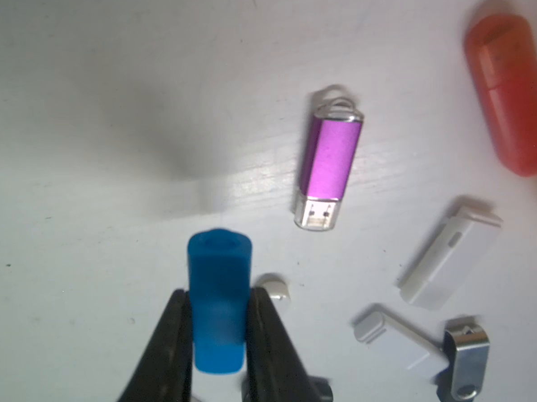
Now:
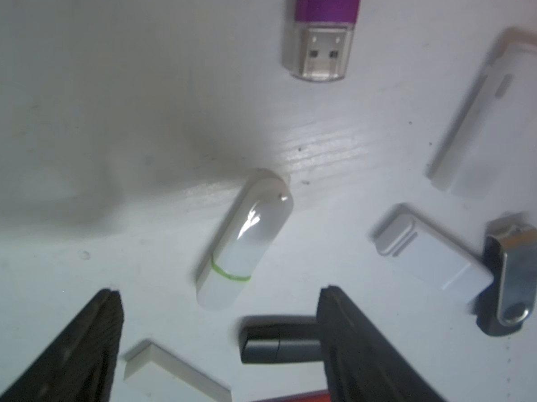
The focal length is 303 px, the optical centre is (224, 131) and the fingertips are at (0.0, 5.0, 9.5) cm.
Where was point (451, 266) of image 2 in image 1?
[414, 354]
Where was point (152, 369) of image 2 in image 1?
out of view
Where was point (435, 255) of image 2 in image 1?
[401, 346]
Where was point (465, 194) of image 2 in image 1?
[425, 306]
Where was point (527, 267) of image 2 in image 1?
[475, 360]
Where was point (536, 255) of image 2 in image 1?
[483, 352]
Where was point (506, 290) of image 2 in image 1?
[458, 375]
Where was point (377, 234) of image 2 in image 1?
[356, 322]
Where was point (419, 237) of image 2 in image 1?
[387, 332]
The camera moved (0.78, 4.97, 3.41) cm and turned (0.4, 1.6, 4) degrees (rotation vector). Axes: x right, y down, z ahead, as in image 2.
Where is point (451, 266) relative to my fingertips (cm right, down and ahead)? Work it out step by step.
In image 1: (414, 354)
Lens distortion: small, but non-square pixels can throw off triangulation
Estimated depth ≈ 12.4 cm
Right of the camera ≈ 9.4 cm
Down from the camera ≈ 5.2 cm
Offset = (right, down, depth) - fingertips = (9.4, 5.2, 12.4) - (0.0, 5.0, 9.5) = (9.4, 0.2, 2.9) cm
Would closing now pinch that exact spot? no
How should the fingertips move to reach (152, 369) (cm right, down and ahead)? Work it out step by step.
In image 1: out of view, so can't triangulate
Estimated depth ≈ 13.3 cm
Right of the camera ≈ -3.1 cm
Down from the camera ≈ 9.8 cm
Offset = (right, down, depth) - fingertips = (-3.1, 9.8, 13.3) - (0.0, 5.0, 9.5) = (-3.1, 4.8, 3.8) cm
Would closing now pinch that exact spot? no
